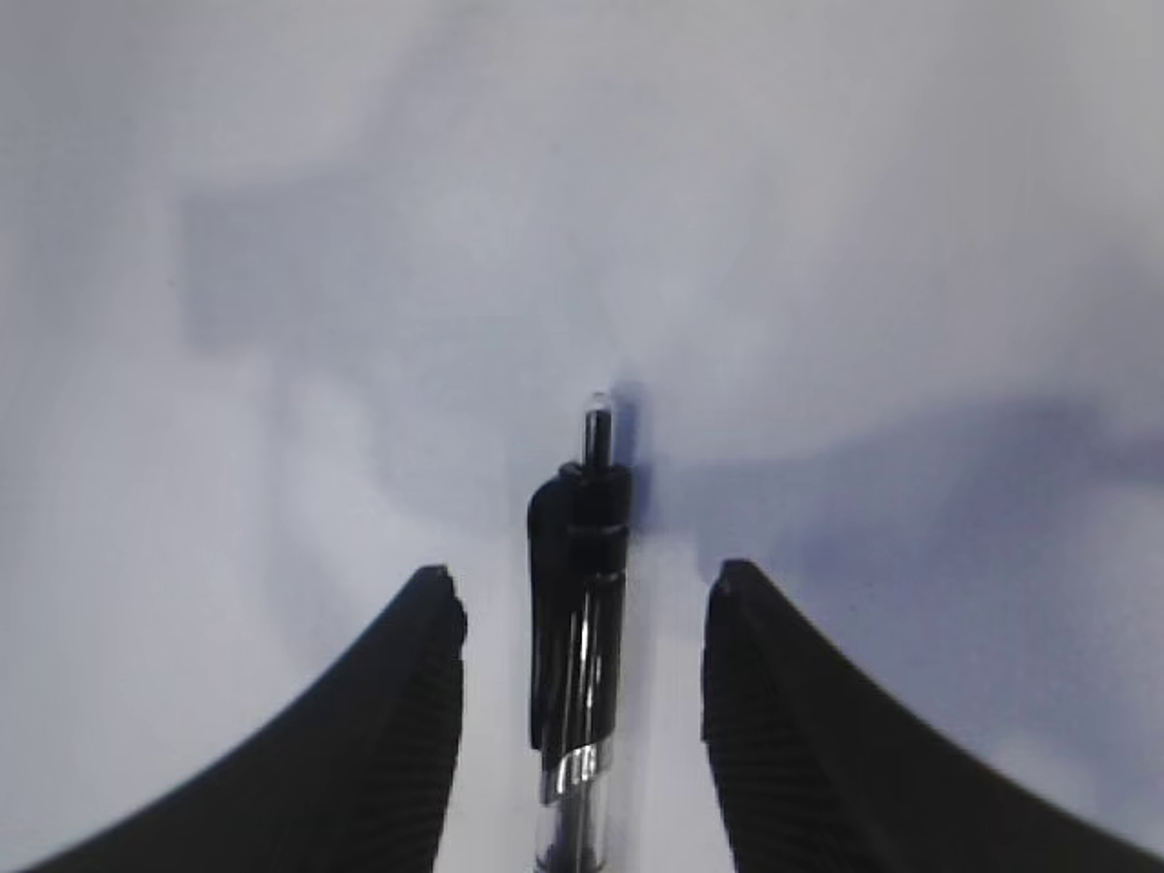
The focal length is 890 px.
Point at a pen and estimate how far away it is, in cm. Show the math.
Position in the image: (579, 513)
Edges: (534, 631), (619, 636)
Apparent span = sqrt((619 - 534)^2 + (636 - 631)^2) = 85 px
Physical span ≈ 1.3 cm
Depth = focal length * physical span / apparent span = 890 * 1.3 / 85 = 13.6 cm
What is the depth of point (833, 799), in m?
0.068
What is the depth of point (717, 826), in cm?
14.7
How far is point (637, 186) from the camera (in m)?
0.132
